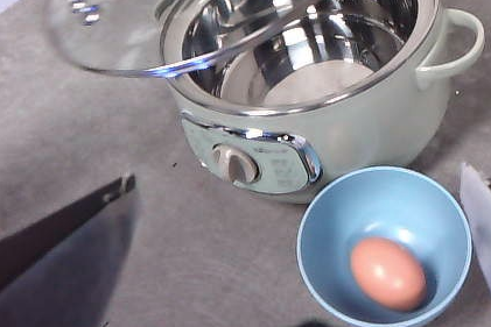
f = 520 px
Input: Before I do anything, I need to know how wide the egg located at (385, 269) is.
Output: 2.3 inches.
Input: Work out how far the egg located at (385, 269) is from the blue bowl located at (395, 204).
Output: 2.2 inches.
